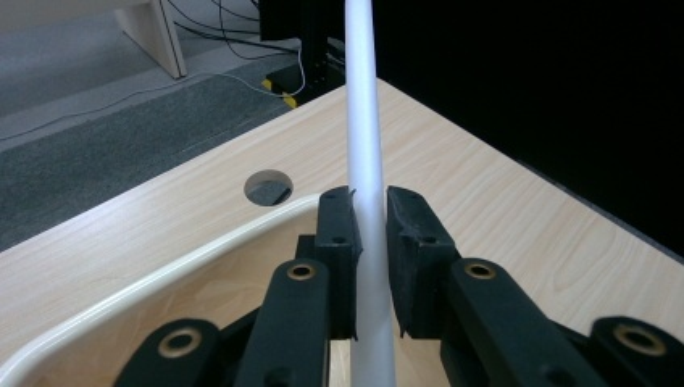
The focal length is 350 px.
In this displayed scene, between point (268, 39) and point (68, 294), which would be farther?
point (268, 39)

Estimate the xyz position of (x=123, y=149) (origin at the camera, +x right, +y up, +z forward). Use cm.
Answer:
(-75.9, 15.5, 120.7)

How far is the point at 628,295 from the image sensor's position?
0.318 m

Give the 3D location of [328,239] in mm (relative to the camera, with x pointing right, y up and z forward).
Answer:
(-3, -10, 79)

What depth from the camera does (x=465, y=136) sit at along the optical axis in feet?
1.442

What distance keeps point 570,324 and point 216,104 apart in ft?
4.558

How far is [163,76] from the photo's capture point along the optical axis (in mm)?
1484

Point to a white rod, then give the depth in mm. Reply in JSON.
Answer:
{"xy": [365, 162], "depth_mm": 110}

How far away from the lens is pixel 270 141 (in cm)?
40.4

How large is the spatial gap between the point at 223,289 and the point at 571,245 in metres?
0.340

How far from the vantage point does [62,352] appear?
0.389 feet

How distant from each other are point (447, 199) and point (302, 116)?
0.200 m

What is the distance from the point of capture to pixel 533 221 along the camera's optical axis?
36.3cm

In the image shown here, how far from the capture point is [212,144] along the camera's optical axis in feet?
4.144

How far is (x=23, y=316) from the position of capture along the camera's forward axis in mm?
260

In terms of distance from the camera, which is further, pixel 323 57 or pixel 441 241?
pixel 323 57

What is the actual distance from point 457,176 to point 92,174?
3.909ft

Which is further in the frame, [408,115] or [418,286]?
[408,115]
